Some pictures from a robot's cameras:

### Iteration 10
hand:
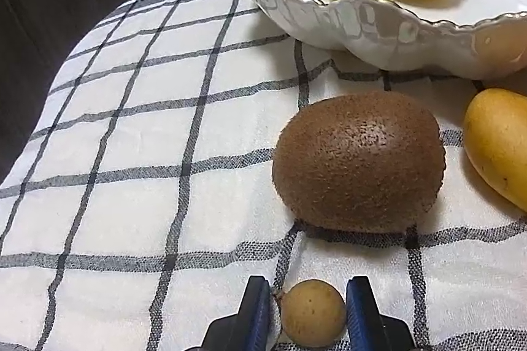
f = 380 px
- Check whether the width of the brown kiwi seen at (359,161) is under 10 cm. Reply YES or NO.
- YES.

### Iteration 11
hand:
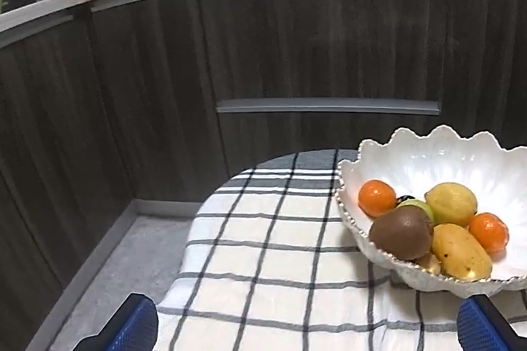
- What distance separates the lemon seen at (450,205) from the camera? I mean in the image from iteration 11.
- 39.7 cm.
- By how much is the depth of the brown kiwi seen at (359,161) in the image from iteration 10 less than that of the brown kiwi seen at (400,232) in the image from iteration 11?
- 21.6 cm.
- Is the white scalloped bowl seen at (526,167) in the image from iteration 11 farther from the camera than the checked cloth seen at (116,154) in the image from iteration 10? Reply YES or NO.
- YES.
